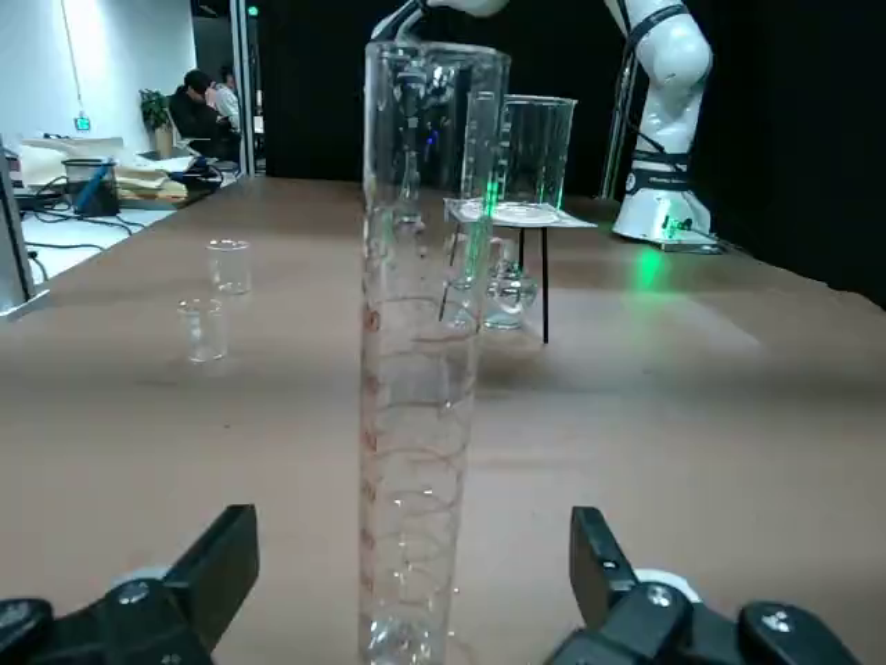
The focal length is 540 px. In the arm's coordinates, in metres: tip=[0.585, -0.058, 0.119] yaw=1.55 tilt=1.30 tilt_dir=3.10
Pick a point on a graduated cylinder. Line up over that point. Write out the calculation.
Graduated cylinder: at (420, 347)
Spot straight below the gripper: (417, 514)
Offset right in the picture ≈ -0.001 m
Offset up in the picture ≈ 0.004 m
Picture right, in the arm's axes = (cos(yaw), sin(yaw)) = (cos(1.55), sin(1.55)) = (0.021, 1.000)
Picture up, in the arm's axes = (-sin(yaw), cos(yaw)) = (-1.000, 0.021)
Move = offset right × picture right + offset up × picture up = -0.001 × (0.021, 1.000) + 0.004 × (-1.000, 0.021) = (-0.004, -0.001) m
Goal = tip + move = (0.585, -0.058) + (-0.004, -0.001) = (0.581, -0.059) m
Distance to move = √((-0.004)² + (-0.001)²) = 0.004 m
Lined up before the move (within 0.02 m)? 0.004 < 0.02, so yes
